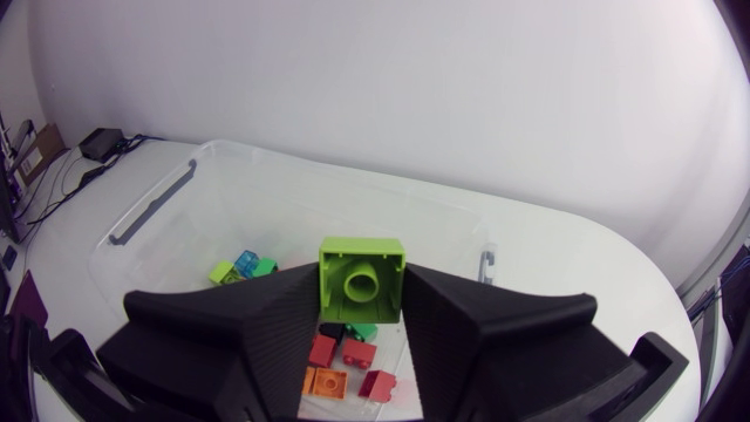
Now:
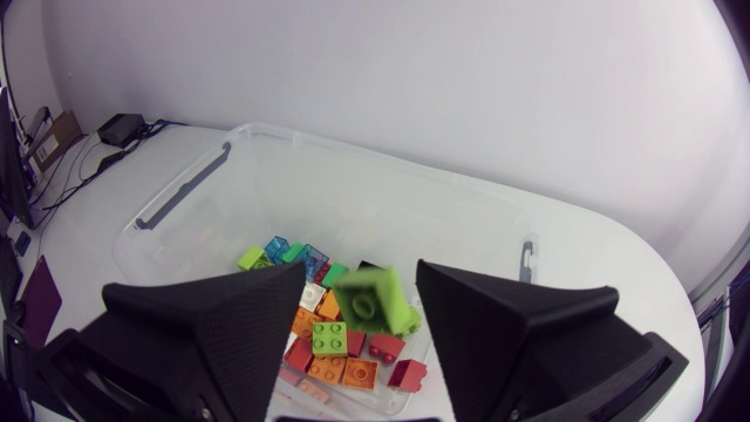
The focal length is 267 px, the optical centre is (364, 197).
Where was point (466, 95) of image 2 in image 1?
[434, 104]
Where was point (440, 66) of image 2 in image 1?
[406, 76]
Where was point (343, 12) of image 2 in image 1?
[311, 25]
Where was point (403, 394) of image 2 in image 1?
[375, 404]
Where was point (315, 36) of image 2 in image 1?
[284, 50]
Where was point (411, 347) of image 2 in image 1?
[381, 357]
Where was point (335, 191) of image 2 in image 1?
[296, 205]
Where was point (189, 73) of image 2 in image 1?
[164, 87]
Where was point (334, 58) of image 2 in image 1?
[302, 71]
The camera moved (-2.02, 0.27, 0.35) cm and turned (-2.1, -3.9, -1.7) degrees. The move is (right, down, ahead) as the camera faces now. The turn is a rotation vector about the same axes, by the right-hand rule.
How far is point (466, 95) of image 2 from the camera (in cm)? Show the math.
Same point in image 1: (434, 104)
Lens distortion: too large to triangulate
Depth ≈ 38.9 cm
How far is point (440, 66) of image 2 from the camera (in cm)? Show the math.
Same point in image 1: (406, 76)
Lens distortion: too large to triangulate
Depth ≈ 37.0 cm
